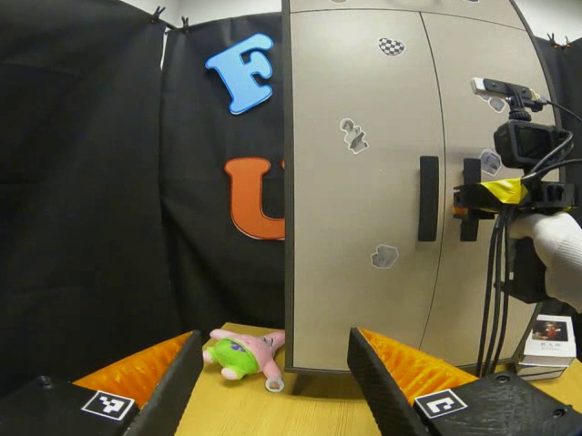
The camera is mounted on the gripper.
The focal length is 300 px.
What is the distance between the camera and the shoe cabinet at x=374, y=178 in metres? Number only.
0.440
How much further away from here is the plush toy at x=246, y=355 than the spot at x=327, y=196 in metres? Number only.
0.191
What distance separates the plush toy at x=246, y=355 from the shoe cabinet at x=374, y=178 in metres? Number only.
0.561
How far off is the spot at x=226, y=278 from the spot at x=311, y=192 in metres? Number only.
0.654
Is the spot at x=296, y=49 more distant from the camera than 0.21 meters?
yes
